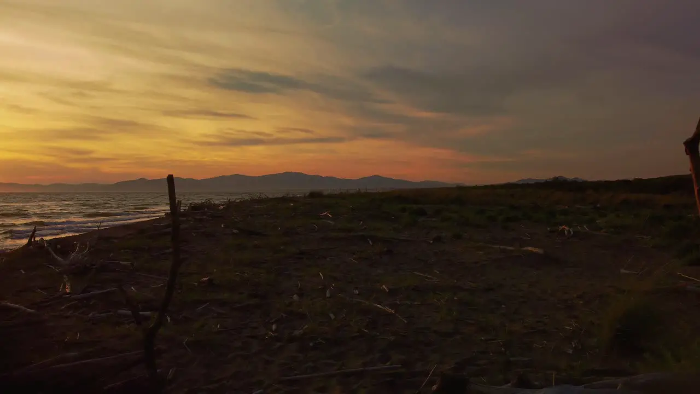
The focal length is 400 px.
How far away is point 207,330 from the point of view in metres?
4.62

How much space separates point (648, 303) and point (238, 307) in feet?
15.9

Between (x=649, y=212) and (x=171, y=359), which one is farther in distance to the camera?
(x=649, y=212)

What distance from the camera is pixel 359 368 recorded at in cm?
378

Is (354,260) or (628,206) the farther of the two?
(628,206)

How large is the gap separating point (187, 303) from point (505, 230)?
963 cm

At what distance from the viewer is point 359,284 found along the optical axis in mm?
6461

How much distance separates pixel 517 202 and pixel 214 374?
18407 millimetres

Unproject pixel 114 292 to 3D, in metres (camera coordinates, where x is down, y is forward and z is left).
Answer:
(1.33, 5.63, 3.28)

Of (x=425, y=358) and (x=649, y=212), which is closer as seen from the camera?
(x=425, y=358)

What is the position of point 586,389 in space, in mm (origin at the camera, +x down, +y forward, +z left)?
(1276, 2680, -1570)

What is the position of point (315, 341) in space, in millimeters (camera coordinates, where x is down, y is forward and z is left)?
(1572, 4402, 379)

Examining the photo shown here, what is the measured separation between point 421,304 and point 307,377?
2.39 m

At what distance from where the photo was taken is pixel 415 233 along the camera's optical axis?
11.0 m

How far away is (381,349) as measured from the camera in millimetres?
4227

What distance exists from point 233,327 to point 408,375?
85.6 inches

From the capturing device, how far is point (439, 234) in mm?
10953

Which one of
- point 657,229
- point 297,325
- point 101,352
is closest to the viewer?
point 101,352

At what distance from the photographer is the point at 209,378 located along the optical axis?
11.9ft

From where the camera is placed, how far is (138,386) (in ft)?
10.8

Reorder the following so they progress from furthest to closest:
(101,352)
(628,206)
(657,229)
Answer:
(628,206)
(657,229)
(101,352)

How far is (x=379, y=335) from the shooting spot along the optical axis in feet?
15.0

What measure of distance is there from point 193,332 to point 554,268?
666 cm
